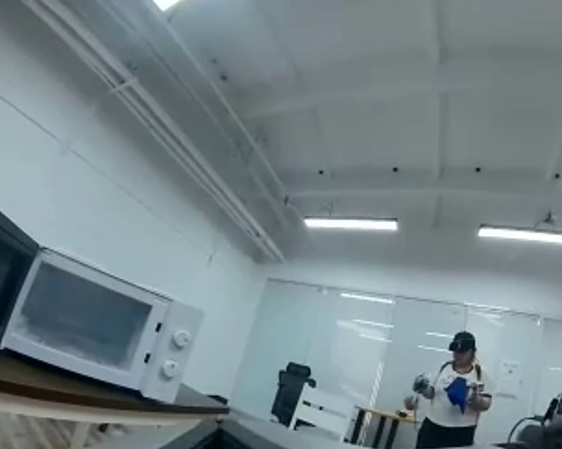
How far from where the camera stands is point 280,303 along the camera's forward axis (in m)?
4.581

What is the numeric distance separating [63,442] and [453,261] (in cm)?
503.1

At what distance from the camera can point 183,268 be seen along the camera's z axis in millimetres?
3388

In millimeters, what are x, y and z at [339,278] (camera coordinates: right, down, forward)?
(956, 848, 4499)

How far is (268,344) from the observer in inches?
166.76

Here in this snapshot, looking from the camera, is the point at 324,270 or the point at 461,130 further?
the point at 324,270

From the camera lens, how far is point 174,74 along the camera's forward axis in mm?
2595

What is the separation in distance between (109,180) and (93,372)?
2.546 metres

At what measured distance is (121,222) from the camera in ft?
8.521

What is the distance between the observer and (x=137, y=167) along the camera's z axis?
2813mm

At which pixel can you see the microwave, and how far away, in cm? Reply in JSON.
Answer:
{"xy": [85, 324], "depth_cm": 57.9}

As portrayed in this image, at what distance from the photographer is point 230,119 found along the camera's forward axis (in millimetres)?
3369

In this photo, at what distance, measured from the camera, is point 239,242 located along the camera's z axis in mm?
4478

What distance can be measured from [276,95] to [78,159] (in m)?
2.296

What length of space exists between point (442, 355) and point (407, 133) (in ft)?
9.502

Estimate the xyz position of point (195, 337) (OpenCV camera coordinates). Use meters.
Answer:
(-0.201, 0.268, 0.603)

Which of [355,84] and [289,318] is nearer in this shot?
[355,84]

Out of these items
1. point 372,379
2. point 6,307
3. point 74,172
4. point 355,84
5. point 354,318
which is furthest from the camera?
point 354,318
